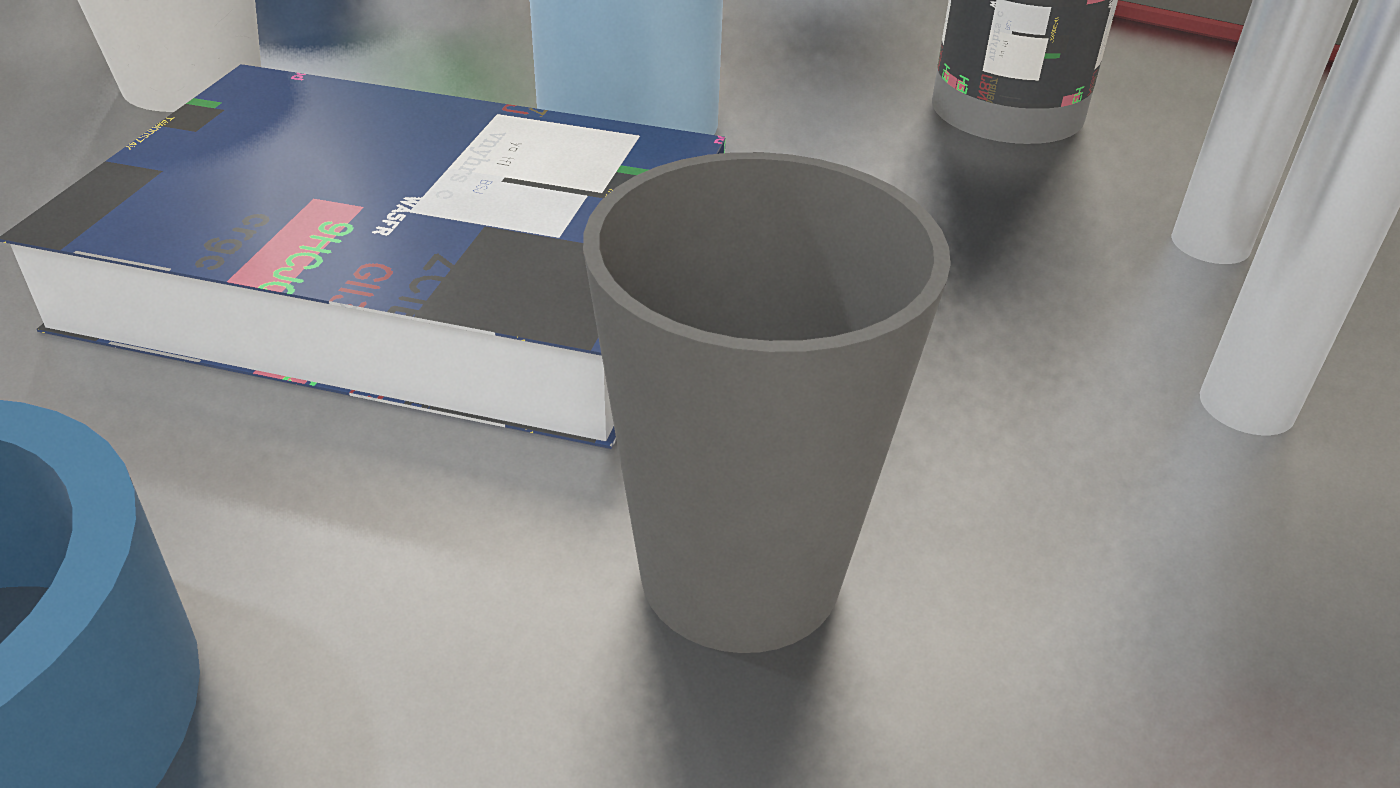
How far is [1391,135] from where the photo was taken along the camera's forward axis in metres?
0.259

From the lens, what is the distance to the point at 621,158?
36.2 cm

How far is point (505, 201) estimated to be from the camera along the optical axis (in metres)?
0.340

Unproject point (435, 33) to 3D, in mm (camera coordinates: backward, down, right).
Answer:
(-513, -163, -120)

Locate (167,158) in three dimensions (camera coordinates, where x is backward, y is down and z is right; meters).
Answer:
(-0.354, -0.073, -0.166)

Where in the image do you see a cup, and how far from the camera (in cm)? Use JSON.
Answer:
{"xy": [753, 417], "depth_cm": 19.9}

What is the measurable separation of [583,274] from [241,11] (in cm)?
22.7

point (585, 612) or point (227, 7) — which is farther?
point (227, 7)

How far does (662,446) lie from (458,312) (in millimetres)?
104

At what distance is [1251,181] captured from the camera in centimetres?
36.4

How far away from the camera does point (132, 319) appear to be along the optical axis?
32.5 cm

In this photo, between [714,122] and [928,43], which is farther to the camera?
[928,43]

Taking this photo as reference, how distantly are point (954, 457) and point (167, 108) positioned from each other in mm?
337

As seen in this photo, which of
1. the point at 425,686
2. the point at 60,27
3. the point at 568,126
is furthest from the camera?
the point at 60,27

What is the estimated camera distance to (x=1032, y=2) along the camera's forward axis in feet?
1.353

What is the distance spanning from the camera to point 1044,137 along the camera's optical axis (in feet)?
1.466

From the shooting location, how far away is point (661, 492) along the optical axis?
0.224 m

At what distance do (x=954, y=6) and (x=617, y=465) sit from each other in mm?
248
